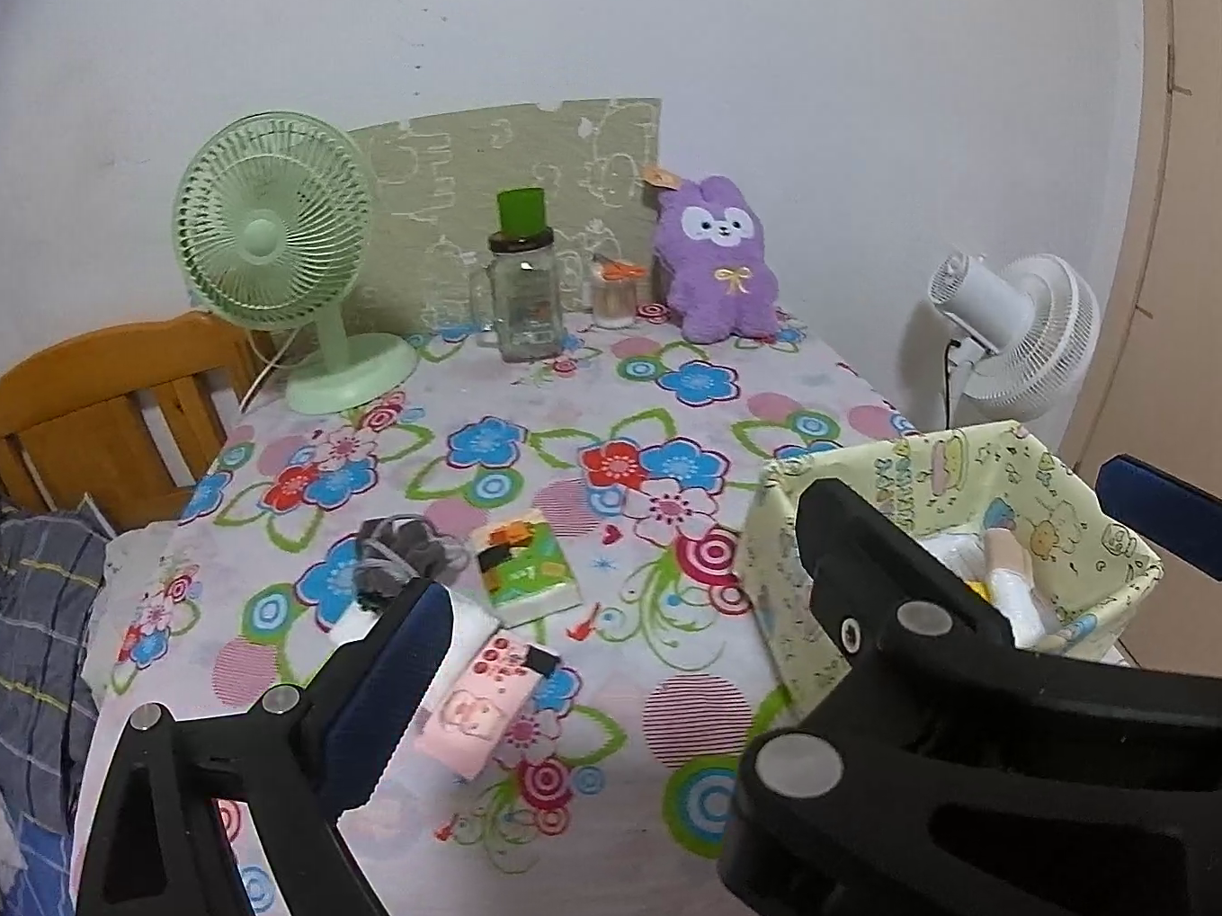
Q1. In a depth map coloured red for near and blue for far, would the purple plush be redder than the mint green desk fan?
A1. No

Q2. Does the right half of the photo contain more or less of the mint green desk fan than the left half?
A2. Less

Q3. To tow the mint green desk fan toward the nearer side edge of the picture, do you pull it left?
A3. Yes

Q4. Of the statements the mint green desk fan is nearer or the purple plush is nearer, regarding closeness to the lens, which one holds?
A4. The mint green desk fan is nearer

